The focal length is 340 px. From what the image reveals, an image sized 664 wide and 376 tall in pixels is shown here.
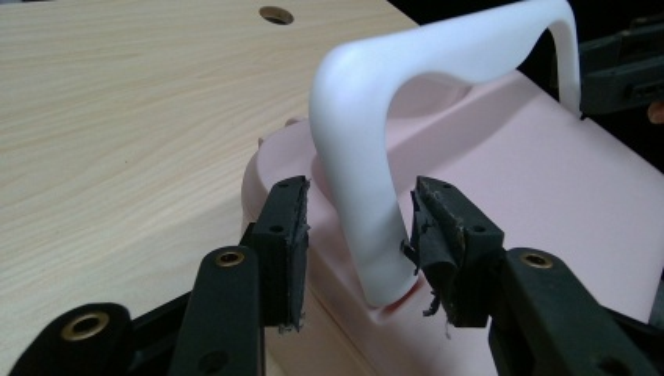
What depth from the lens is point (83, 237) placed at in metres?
0.23

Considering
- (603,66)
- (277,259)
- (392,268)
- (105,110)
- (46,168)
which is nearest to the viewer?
(277,259)

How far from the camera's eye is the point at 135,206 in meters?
0.26

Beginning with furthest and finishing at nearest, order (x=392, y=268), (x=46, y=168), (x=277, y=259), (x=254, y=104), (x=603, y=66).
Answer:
(x=254, y=104)
(x=46, y=168)
(x=603, y=66)
(x=392, y=268)
(x=277, y=259)

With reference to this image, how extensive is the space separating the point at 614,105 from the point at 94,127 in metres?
0.38

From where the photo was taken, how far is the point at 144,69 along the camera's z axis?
348 mm

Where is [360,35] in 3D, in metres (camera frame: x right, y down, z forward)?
(0.044, -0.235, 0.520)

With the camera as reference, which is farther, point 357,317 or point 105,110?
point 105,110

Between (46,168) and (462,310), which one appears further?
(46,168)

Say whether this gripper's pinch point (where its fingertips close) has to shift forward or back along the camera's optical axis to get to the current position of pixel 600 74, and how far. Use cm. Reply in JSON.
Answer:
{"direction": "forward", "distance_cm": 7.9}

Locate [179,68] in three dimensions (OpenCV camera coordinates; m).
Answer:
(-0.164, -0.129, 0.364)

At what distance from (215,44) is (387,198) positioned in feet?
1.29

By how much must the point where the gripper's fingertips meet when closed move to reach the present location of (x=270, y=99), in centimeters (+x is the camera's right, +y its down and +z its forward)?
(-7.8, -10.5, 26.2)

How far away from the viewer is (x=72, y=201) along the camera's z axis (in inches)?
9.75

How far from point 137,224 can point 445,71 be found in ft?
0.79

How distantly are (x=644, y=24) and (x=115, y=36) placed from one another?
46.6cm

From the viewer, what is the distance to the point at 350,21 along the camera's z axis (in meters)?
0.54

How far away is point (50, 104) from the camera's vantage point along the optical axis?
29.3 cm

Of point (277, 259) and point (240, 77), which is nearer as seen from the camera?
point (277, 259)

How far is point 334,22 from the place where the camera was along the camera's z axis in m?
0.52

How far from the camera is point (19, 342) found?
19.3 cm

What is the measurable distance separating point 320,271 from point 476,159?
0.387 feet

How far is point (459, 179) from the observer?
0.17 metres

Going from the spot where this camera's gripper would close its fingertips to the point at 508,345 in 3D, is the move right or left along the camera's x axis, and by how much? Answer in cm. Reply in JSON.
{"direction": "right", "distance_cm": 2.5}

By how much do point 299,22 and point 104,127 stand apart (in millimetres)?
312

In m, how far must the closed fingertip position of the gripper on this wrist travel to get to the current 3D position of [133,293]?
0.19

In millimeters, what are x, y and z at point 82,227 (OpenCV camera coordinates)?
(-177, 28, 239)
